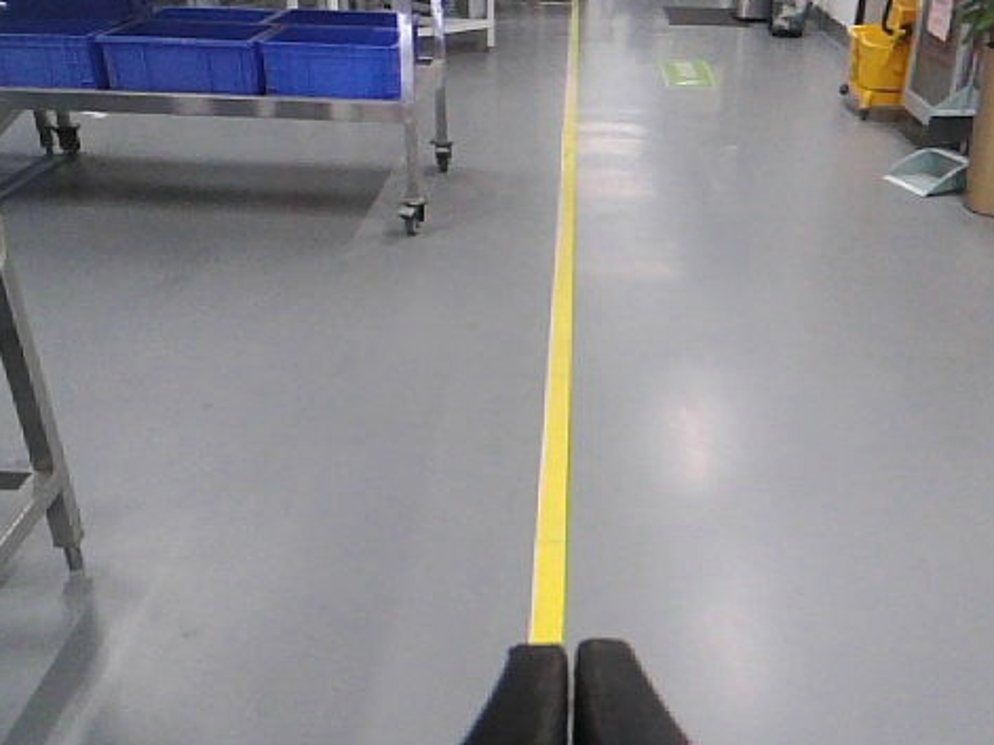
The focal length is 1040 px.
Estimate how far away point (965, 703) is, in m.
1.561
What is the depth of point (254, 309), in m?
2.736
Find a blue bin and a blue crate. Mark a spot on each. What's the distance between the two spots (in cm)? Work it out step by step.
Blue bin: at (161, 53), depth: about 310.7 cm
Blue crate: at (311, 60), depth: about 311.9 cm
Gap across the image: about 43.8 cm
Depth gap = 311.9 - 310.7 = 1.2 cm
Distance = sqrt(gap across the image^2 + depth gap^2) = sqrt(43.8^2 + 1.2^2) = 43.8 cm
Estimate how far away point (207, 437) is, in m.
2.158
